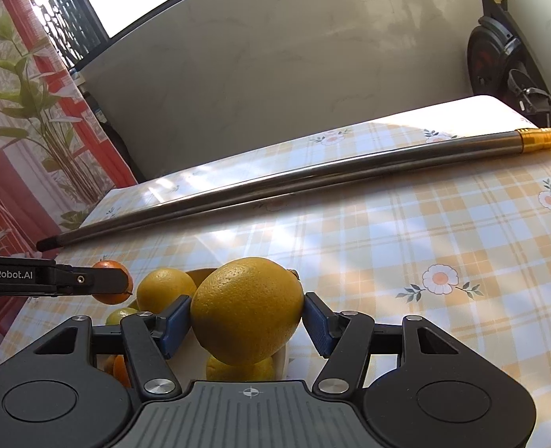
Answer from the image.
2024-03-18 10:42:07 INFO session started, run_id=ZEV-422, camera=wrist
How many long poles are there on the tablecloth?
There is one long pole on the tablecloth.
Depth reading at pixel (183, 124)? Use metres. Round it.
Looks like 1.6 meters.
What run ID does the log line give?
The run ID in the log line is ZEV-422.
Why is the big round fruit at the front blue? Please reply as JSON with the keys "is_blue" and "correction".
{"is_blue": false, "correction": "The big round fruit at the front is yellow-orange, not blue."}
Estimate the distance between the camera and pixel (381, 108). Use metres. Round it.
Around 1.4 meters.
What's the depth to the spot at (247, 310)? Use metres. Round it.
Depth: 0.1 meters.
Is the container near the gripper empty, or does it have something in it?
It has several round, fruit-like things in it.
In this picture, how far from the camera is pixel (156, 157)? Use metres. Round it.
1.8 meters.
